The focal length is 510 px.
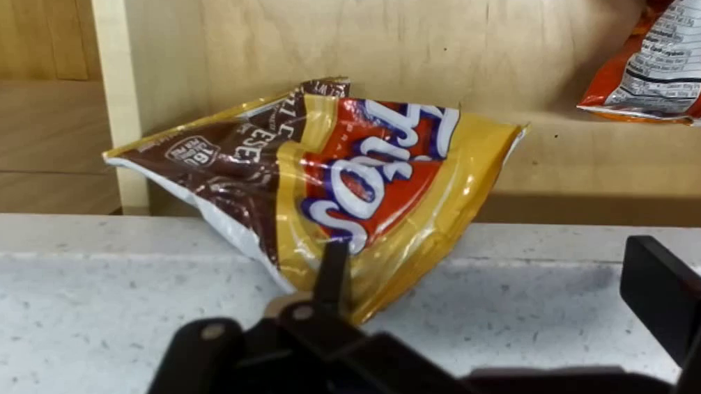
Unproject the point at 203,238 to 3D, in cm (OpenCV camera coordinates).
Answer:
(-5.1, 1.5, 18.4)

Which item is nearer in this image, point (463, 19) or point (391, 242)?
point (391, 242)

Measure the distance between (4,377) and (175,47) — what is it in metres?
0.159

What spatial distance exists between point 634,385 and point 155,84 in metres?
0.221

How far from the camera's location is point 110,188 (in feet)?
1.119

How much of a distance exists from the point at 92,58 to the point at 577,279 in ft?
3.450

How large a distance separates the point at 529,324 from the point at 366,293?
5.9 cm

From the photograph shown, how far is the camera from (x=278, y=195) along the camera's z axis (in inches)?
6.82

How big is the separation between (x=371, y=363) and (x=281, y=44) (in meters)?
0.242

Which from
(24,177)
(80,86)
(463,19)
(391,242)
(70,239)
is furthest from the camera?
(80,86)

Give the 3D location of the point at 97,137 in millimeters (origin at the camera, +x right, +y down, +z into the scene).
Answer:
(-228, -54, 484)

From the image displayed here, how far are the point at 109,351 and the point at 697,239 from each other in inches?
8.44

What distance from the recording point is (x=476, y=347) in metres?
0.174

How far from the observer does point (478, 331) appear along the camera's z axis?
0.172 metres

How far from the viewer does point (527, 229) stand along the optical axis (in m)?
0.188

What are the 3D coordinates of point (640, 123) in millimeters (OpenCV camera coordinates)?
(175, -44, 294)

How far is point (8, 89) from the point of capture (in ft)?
2.618

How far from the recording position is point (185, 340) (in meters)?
0.105

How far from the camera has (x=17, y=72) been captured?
102.6 cm

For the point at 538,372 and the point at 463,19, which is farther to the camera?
the point at 463,19

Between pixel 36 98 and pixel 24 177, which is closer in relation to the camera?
pixel 24 177

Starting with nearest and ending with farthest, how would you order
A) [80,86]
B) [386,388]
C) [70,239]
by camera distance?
[386,388] < [70,239] < [80,86]

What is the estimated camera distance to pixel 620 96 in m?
0.252
